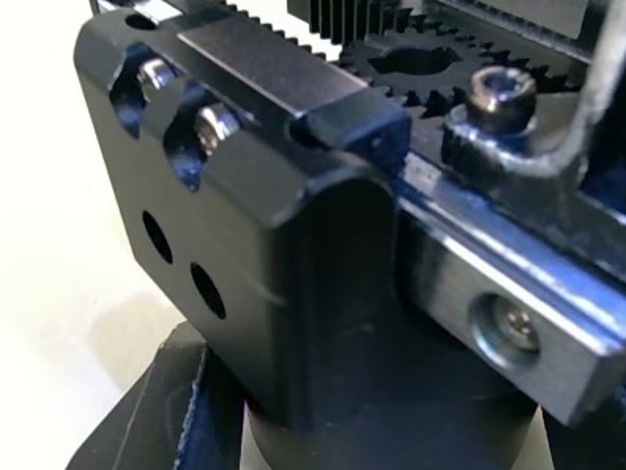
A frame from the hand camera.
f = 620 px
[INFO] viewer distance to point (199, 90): 0.062 meters
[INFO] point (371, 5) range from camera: 0.079 meters
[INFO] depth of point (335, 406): 0.066 meters
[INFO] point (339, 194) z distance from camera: 0.052 meters
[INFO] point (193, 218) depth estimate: 0.062 meters
